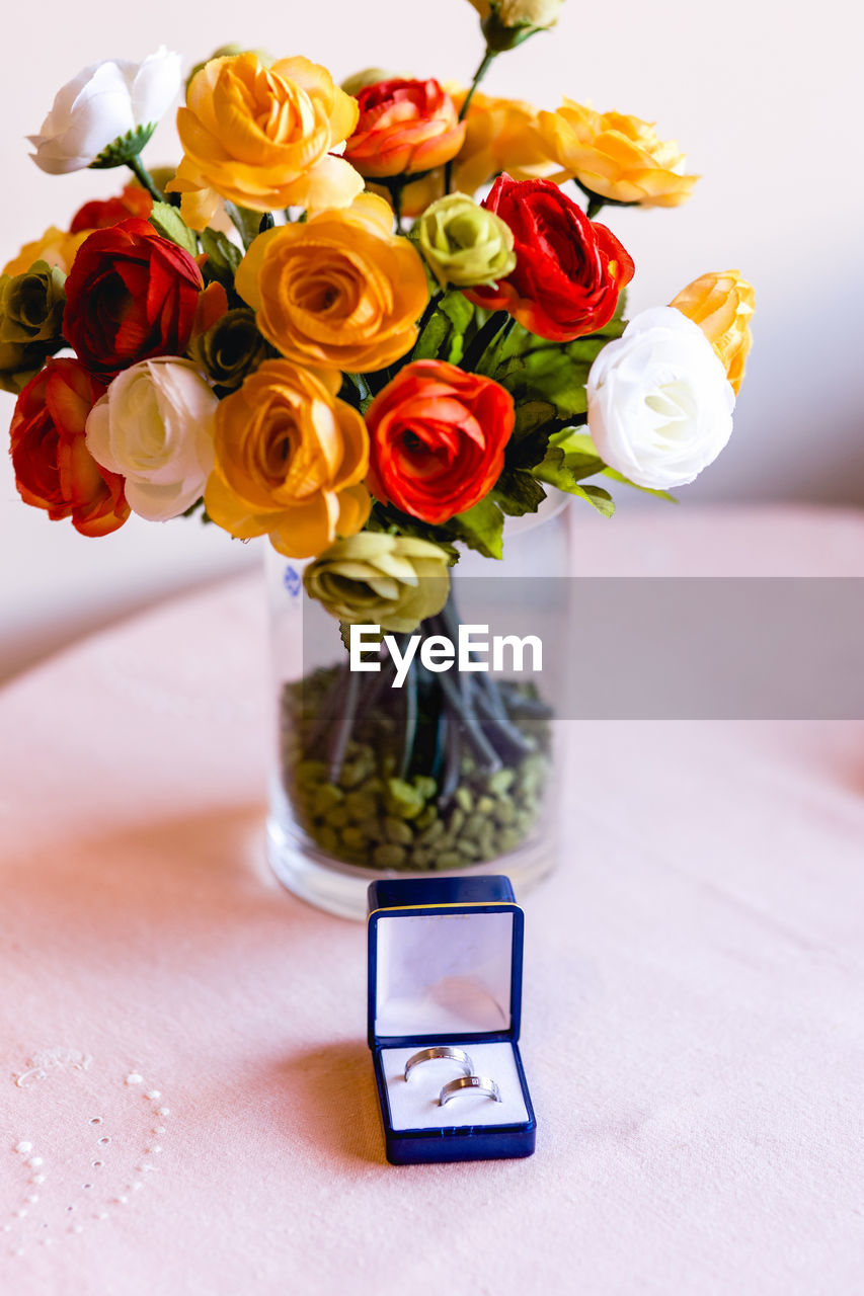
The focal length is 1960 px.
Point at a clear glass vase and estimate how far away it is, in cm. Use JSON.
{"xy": [418, 736], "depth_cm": 77.4}
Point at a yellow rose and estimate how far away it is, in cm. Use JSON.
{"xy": [290, 462], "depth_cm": 62.1}
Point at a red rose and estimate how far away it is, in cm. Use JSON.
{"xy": [64, 452], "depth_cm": 66.0}
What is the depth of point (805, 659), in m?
1.04
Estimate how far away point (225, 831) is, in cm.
87.4
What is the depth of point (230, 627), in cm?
105.6
